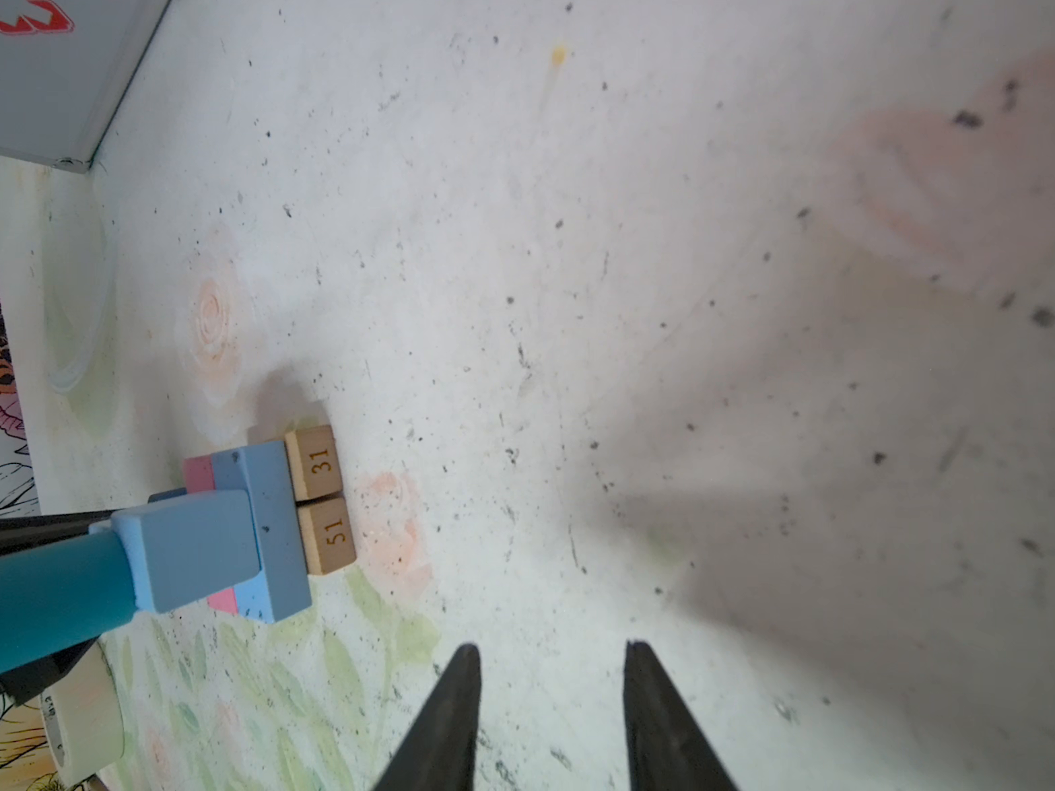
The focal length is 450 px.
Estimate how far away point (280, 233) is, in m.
0.183
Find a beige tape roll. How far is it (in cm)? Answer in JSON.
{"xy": [81, 705], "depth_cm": 40.4}
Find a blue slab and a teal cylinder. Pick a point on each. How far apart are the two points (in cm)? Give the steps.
Blue slab: pixel (184, 536), depth ≈ 14.3 cm
Teal cylinder: pixel (50, 596), depth ≈ 13.0 cm
Gap across the image ≈ 3.1 cm
Depth gap = 14.3 − 13.0 = 1.3 cm
Total distance = √(gap across the image² + depth gap²) = √(3.1² + 1.3²) = 3.4 cm
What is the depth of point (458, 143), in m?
0.128
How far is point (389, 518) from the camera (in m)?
0.165
